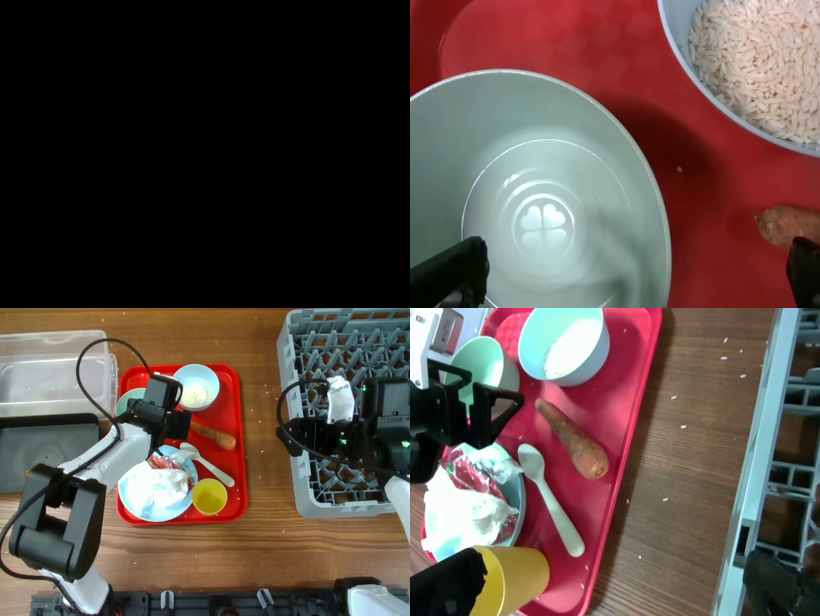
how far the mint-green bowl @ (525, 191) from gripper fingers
7.4 cm
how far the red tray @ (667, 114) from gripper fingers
6.9 cm
